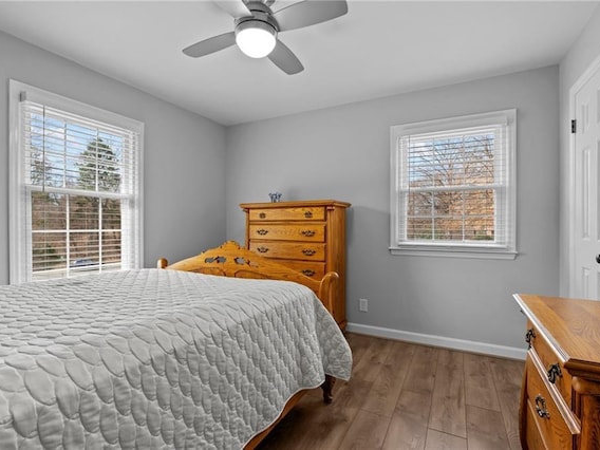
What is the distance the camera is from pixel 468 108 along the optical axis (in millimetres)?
3145

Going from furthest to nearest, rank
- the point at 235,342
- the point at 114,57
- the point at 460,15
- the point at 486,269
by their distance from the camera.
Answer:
the point at 486,269, the point at 114,57, the point at 460,15, the point at 235,342

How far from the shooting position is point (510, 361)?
2907mm

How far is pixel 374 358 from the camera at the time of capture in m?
2.90

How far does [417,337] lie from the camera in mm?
3311

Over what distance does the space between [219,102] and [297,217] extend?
155cm

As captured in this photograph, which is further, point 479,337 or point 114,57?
point 479,337

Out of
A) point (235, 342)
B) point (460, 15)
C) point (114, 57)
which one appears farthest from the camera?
point (114, 57)

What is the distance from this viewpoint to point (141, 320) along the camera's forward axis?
1.15 m

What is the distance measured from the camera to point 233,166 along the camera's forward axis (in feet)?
14.3

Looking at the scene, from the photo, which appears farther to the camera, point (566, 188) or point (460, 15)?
point (566, 188)

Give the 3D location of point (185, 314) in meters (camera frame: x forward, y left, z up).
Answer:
(1.27, 0.45, -0.35)

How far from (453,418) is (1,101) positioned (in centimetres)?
361

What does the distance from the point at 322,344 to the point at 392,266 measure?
1.67 m

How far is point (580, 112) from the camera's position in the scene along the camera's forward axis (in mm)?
2419

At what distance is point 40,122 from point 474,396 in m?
3.71

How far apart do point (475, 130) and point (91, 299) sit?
10.8 ft

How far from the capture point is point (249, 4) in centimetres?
176

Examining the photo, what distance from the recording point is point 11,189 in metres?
2.24

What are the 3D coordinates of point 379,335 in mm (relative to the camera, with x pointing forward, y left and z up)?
(3469, -822, -1149)

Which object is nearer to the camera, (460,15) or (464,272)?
(460,15)

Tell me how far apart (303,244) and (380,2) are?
2061 millimetres

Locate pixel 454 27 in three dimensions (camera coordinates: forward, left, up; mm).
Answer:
(2300, -1050, 1343)
